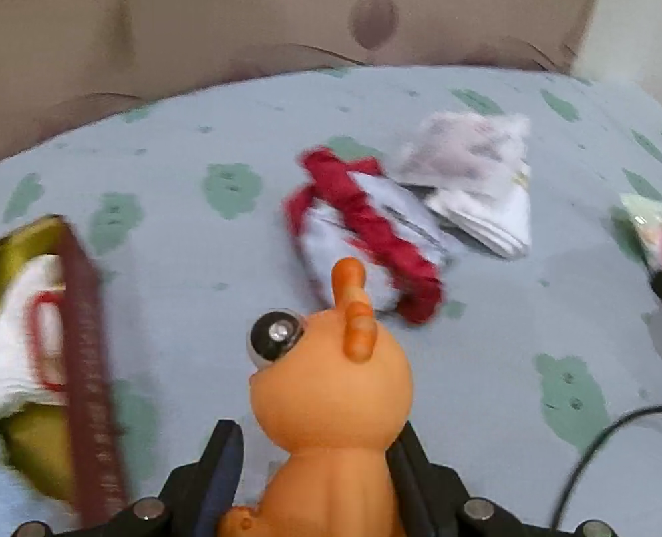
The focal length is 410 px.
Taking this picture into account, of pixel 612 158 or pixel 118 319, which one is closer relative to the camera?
pixel 118 319

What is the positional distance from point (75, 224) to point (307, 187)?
184 millimetres

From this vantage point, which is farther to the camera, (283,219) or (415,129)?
(415,129)

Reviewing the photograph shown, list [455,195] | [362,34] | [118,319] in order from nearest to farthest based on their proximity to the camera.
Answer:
[118,319], [455,195], [362,34]

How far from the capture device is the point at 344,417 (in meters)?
0.086

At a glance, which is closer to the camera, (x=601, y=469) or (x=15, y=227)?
(x=601, y=469)

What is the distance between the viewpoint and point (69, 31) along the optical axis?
0.288 meters

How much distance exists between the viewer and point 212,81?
39.4 cm

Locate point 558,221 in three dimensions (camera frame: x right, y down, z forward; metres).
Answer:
(0.173, -0.040, 0.280)

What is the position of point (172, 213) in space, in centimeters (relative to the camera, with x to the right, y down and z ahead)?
(-11.3, -4.2, 27.7)

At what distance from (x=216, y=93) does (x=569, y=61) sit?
49.3 centimetres

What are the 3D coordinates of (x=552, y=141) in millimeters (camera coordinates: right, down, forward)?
(223, -134, 360)

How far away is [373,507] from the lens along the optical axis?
80 mm

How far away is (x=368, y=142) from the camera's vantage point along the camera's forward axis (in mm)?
334

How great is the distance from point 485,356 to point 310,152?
153 millimetres

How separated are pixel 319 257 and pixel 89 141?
29.5 centimetres

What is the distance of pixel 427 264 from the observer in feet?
0.691

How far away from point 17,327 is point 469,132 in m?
0.311

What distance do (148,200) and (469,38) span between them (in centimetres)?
40.5

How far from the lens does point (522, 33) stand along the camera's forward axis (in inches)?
16.64

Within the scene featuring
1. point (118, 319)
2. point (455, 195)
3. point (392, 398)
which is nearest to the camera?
point (392, 398)

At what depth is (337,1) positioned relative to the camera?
36.5 centimetres

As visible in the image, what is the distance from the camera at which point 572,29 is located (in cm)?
41.9
